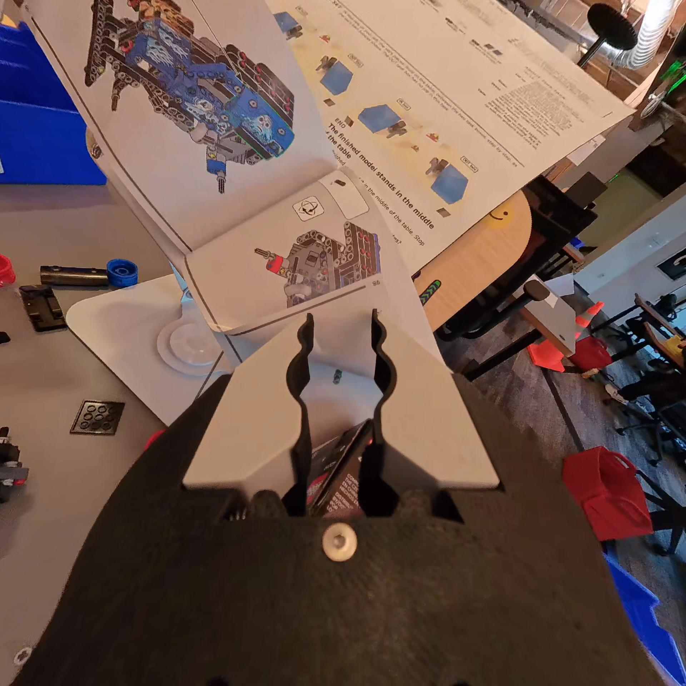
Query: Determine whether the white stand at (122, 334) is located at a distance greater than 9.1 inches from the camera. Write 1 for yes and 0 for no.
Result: 1
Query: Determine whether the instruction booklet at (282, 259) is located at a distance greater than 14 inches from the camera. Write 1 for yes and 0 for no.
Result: 0
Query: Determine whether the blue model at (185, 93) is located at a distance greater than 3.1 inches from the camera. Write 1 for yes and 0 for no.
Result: 1
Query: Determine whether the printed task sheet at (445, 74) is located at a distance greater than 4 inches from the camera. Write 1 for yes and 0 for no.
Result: 1
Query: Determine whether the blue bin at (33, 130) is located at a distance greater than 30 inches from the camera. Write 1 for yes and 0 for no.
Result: 0
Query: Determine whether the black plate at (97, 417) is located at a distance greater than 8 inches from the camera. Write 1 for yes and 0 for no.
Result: 1
